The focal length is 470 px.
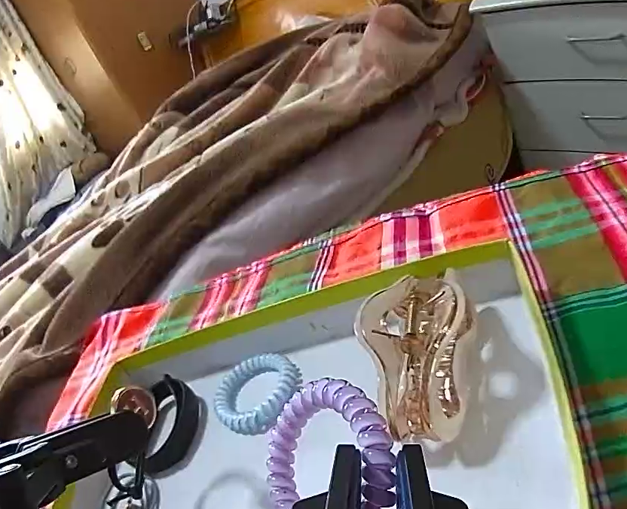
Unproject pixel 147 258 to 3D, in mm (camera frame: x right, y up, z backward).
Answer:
(-210, 1, -562)

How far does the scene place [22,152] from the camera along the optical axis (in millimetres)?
2146

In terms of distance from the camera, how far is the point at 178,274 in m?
0.544

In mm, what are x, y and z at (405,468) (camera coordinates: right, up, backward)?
(20, -48, -95)

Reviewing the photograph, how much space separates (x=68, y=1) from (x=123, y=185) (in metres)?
1.211

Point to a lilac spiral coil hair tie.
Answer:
(302,434)

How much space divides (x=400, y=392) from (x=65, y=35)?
2.287 meters

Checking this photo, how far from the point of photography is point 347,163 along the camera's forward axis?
2.026ft

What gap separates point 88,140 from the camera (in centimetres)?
234.7

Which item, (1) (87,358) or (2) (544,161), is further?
(2) (544,161)

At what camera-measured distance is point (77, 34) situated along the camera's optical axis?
65.94 inches

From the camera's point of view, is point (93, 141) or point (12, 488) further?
point (93, 141)

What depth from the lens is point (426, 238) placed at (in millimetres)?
298

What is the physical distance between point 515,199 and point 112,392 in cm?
30.9

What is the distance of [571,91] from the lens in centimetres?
67.6

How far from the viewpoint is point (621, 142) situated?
660 millimetres

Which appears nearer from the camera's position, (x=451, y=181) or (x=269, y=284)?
(x=269, y=284)

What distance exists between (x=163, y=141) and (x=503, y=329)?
124.4 cm
